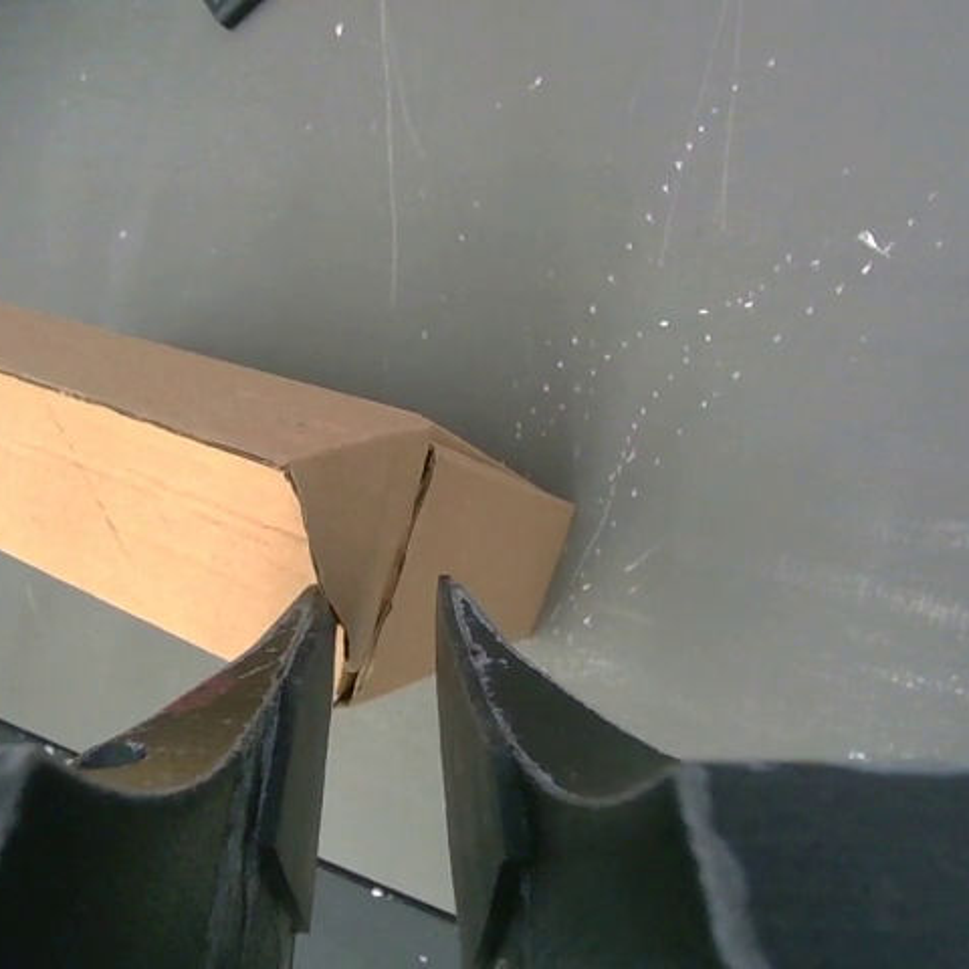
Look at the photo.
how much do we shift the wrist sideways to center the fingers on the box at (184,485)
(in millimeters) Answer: Left: 46 millimeters.
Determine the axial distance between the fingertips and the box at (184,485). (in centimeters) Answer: 3.5 centimeters.
